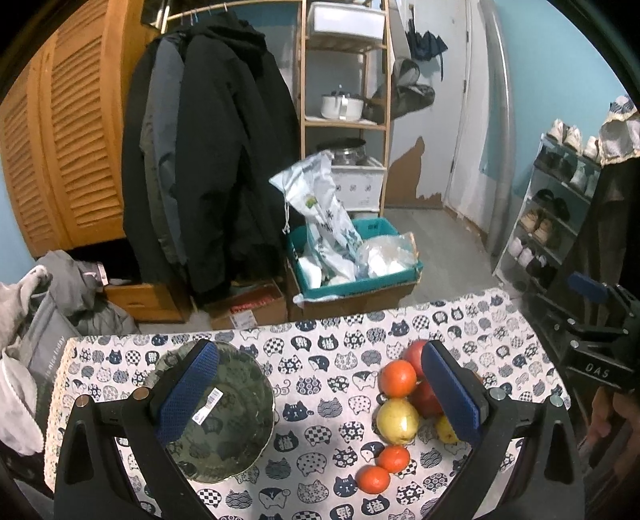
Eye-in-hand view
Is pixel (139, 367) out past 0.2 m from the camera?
Yep.
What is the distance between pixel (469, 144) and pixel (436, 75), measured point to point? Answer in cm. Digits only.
58.4
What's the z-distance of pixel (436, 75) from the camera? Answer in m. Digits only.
1.143
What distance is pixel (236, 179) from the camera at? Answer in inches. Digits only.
20.9
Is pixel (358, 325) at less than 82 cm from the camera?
Yep.
